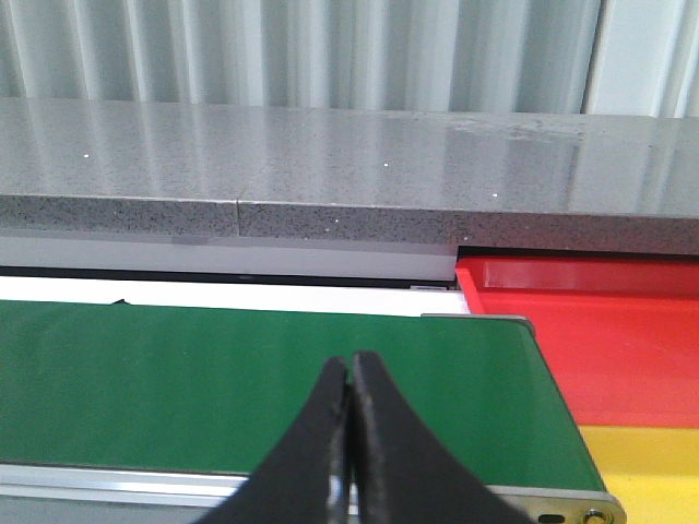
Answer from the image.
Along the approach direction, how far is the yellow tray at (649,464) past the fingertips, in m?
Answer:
Around 0.17 m.
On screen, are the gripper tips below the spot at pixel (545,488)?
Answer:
No.
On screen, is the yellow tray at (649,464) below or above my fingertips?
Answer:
Below.
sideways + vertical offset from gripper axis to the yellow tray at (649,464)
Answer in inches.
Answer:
7 in right / 7 in down.
